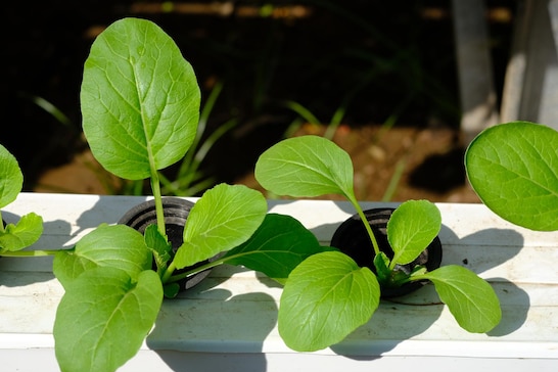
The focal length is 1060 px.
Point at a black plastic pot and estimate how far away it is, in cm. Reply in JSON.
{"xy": [365, 249], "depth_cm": 52.2}
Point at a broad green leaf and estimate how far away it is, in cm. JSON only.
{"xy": [138, 100], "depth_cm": 49.4}
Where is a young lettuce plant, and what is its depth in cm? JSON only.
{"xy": [143, 147], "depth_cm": 50.3}
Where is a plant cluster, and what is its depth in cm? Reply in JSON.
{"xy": [337, 275], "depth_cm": 46.0}
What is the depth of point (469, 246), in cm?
53.3
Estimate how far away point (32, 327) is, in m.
0.49
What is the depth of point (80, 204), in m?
0.55
